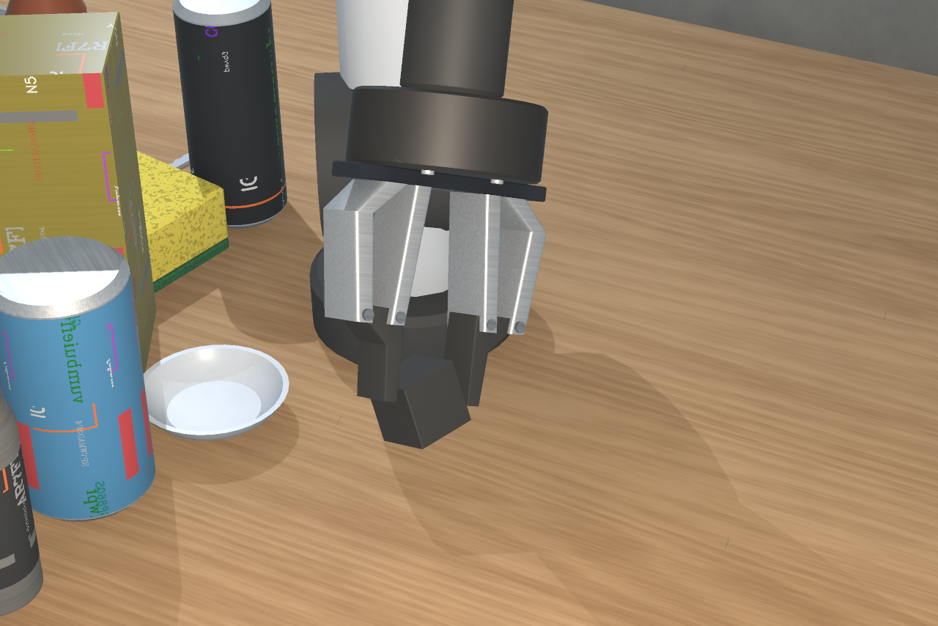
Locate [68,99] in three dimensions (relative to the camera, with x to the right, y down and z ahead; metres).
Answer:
(-0.188, -0.100, 1.068)

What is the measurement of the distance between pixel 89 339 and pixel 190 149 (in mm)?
276

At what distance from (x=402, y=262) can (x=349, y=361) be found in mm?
327

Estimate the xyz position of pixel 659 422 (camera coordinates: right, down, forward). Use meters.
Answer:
(0.094, 0.054, 1.121)

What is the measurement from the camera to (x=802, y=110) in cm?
137.9

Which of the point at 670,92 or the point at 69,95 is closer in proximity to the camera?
the point at 69,95

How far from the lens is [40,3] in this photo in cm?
130.2

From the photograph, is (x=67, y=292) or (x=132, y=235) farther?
(x=132, y=235)

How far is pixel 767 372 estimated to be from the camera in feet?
3.78

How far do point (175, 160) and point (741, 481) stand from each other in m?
0.44

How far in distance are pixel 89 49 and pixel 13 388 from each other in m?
0.17

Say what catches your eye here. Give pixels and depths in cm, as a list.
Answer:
- block [423,403]: 86.0 cm

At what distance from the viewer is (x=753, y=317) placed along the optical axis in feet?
3.92

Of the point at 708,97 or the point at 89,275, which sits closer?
the point at 89,275

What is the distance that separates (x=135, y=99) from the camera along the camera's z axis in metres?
1.41

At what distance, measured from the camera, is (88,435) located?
103.7 centimetres

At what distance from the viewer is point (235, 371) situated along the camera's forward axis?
3.785ft

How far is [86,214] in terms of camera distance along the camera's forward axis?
1104mm
